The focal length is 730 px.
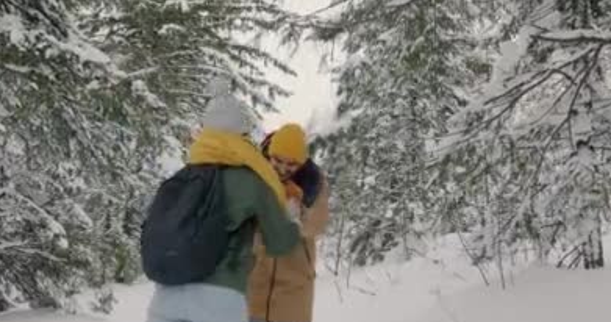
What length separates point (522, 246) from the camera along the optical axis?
8.70 m

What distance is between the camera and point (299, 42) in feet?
22.5

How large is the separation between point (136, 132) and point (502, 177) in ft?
12.3

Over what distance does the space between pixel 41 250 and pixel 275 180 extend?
11.5 ft

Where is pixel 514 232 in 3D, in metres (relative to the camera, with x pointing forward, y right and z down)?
(7.96, 2.24, 0.76)

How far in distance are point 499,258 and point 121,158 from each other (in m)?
4.25

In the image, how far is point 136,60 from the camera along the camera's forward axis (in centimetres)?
923

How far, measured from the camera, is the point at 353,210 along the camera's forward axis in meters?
18.1

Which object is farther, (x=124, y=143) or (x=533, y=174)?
(x=124, y=143)

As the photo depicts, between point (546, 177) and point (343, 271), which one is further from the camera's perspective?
point (343, 271)

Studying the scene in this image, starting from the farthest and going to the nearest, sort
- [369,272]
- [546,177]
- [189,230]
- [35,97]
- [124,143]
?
[369,272] → [124,143] → [546,177] → [35,97] → [189,230]

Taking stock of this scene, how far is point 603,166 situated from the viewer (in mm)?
7038

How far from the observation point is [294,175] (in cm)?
473

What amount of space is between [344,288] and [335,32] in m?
6.43

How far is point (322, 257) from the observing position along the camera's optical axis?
18.3m

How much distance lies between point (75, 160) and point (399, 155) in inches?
424

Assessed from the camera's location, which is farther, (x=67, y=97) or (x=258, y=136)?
(x=258, y=136)

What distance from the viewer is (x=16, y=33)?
4.85 metres

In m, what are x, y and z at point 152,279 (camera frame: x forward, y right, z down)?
(3.38, -0.72, 0.55)

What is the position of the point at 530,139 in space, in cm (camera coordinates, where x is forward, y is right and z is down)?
(678, 204, -19)

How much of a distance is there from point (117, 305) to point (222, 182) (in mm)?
9204

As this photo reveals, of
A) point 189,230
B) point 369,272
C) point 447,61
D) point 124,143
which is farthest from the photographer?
point 447,61

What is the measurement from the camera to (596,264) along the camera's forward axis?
8.21m
